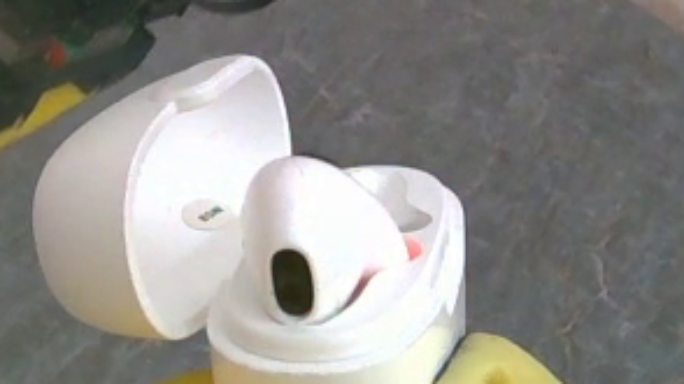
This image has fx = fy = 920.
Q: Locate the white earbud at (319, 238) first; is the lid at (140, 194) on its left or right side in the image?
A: left
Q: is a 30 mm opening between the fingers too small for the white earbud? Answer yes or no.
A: no
